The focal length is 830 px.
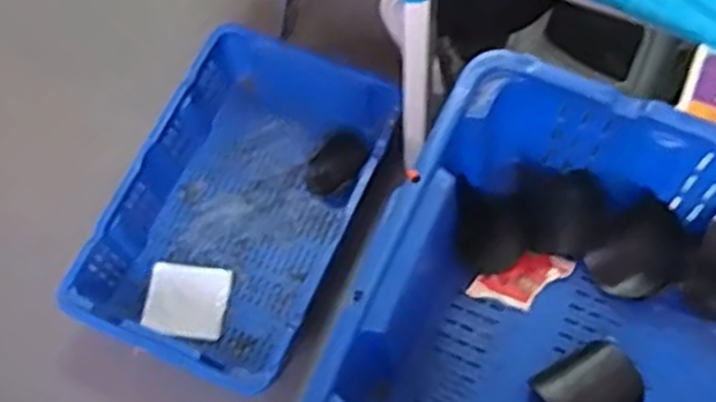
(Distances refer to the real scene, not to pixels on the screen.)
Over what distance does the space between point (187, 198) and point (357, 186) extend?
1.319ft

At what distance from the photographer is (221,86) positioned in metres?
1.805

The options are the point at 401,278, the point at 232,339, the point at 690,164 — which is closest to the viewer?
the point at 401,278

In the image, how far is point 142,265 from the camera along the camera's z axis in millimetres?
1752

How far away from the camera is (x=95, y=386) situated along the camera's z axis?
1.875 m

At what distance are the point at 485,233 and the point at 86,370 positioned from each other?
1275 millimetres

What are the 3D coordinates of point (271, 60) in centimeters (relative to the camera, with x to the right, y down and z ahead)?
(-18.9, -30.9, 181.8)

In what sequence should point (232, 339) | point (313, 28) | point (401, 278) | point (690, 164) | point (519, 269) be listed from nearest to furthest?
point (401, 278)
point (690, 164)
point (519, 269)
point (232, 339)
point (313, 28)

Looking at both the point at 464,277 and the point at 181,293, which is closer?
the point at 464,277

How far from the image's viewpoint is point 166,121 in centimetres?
171.0

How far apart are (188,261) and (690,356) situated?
1149 millimetres

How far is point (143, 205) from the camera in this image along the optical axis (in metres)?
1.733

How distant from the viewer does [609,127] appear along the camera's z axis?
80.3 centimetres

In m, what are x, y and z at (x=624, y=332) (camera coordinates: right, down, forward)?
(0.271, 0.133, 0.837)

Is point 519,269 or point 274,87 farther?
point 274,87

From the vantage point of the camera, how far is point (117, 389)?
1.881 metres

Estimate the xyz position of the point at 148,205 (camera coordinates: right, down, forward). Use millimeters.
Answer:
(-444, 9, 1751)

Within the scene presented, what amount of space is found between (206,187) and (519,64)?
3.763ft

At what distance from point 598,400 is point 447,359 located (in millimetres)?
154

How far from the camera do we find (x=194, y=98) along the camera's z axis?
1777 millimetres

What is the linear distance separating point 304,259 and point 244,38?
0.493 meters

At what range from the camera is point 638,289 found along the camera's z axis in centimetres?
82.5
